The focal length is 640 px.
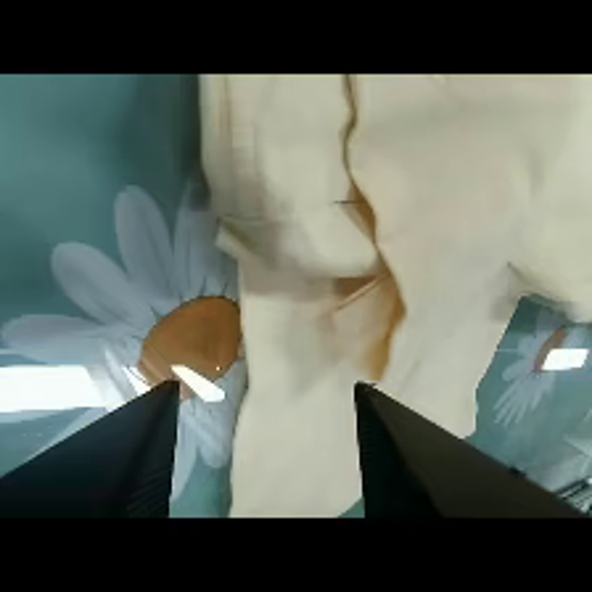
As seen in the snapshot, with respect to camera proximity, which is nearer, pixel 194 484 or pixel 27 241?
pixel 27 241

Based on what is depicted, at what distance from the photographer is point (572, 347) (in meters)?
0.454

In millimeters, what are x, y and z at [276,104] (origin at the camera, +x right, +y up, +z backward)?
(0, 57, -179)

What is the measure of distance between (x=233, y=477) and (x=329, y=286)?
8.2 centimetres

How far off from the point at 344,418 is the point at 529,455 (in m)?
0.291

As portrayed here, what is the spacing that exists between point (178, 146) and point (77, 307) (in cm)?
4.9

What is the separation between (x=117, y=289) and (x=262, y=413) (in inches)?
3.59

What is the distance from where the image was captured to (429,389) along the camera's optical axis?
329mm

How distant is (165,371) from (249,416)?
2.00 inches

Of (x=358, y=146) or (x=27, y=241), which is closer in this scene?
(x=27, y=241)

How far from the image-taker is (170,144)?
161 millimetres

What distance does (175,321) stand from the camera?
0.190 metres

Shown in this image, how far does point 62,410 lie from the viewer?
0.577 ft

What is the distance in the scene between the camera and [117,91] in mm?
146

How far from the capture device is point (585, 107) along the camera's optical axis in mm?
304

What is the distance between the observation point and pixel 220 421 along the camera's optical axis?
0.224 metres

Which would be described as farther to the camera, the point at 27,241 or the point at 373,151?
the point at 373,151

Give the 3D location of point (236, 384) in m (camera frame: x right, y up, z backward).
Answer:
(-0.014, -0.027, -0.222)

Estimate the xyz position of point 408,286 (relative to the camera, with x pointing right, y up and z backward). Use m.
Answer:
(0.055, 0.008, -0.263)

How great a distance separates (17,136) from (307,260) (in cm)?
10.6

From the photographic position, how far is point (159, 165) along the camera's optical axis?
0.162 meters
